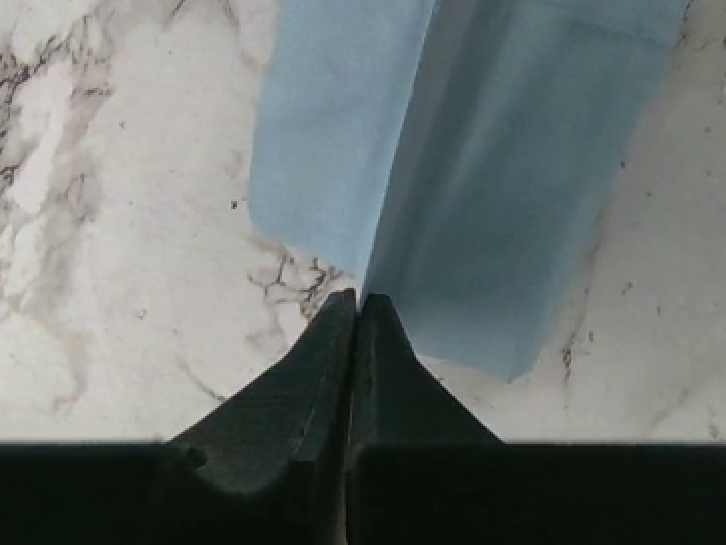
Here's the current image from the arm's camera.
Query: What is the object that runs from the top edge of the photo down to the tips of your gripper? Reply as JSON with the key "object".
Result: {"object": "cloth"}
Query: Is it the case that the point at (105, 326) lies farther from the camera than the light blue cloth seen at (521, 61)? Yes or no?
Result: Yes
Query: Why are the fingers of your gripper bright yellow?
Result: They aren't; they're dark, nearly black.
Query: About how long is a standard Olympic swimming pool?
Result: 50 metres
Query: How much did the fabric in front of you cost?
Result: Can't tell from a photo.
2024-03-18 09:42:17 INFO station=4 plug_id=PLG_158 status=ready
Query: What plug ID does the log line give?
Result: PLG_158
